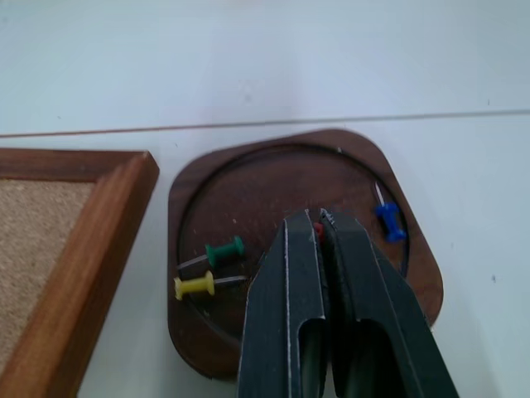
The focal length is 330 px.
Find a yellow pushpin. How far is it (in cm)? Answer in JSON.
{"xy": [195, 287], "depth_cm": 11.1}
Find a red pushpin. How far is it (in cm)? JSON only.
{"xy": [319, 229], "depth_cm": 8.5}
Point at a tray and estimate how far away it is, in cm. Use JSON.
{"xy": [248, 178], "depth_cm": 14.3}
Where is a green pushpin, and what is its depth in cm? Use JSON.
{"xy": [224, 251], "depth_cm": 12.1}
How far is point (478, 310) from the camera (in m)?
0.102
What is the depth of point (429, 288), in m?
0.109
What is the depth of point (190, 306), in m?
0.115
